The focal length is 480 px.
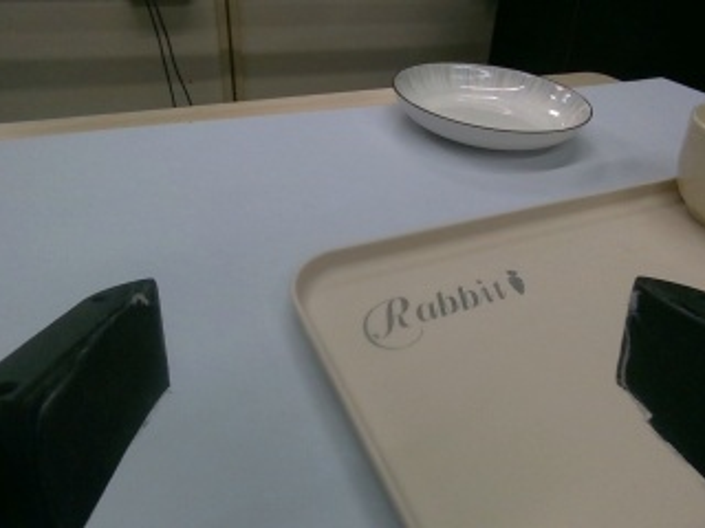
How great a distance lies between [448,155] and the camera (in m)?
0.404

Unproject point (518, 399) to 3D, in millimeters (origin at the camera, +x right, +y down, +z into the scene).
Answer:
(73, 59, 210)

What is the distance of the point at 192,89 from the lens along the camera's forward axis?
1.451m

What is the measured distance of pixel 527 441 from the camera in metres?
0.194

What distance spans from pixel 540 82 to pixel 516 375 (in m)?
0.375

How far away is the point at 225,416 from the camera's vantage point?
19.6 cm

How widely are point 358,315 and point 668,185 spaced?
0.277 metres

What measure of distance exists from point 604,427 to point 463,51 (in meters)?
1.813

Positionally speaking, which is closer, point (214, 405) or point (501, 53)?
point (214, 405)

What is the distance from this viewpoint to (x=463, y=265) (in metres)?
0.280

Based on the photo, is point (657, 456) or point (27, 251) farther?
point (27, 251)

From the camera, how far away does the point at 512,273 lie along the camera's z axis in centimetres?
27.7

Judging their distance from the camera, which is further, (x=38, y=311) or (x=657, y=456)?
(x=38, y=311)

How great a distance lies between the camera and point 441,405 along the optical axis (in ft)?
0.670

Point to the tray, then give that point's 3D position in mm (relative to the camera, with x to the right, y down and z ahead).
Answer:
(494, 372), at (65, 50, 220)

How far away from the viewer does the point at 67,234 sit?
0.287m

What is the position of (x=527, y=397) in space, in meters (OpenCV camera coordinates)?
(0.077, 0.059, 0.211)

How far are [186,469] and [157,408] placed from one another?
32 mm
